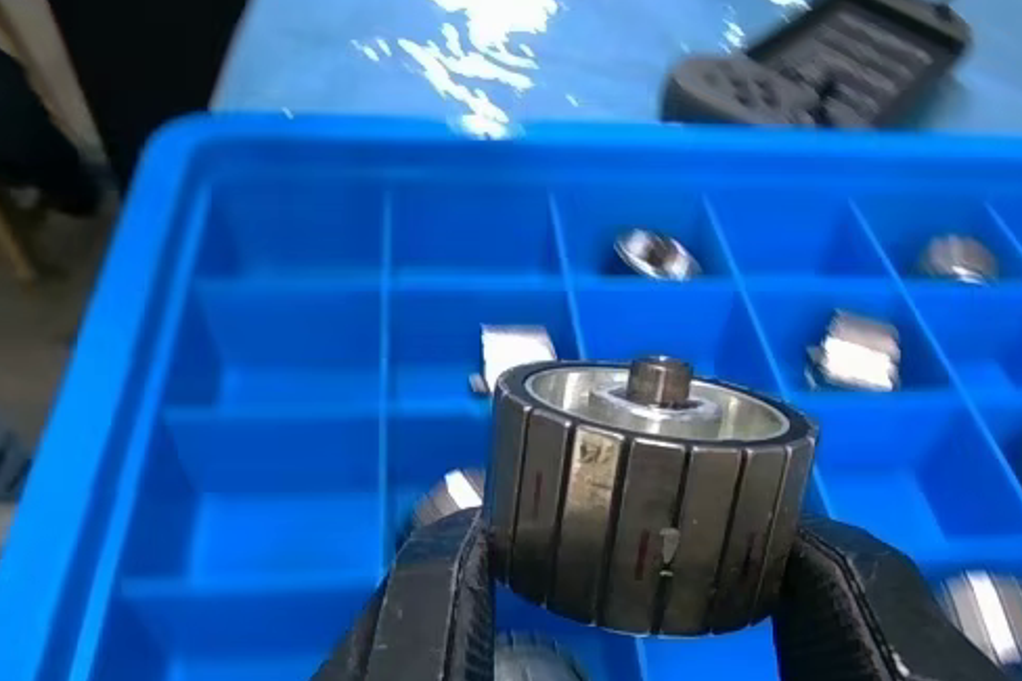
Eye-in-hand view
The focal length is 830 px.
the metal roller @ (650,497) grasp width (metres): 0.034
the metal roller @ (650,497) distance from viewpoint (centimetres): 8.2
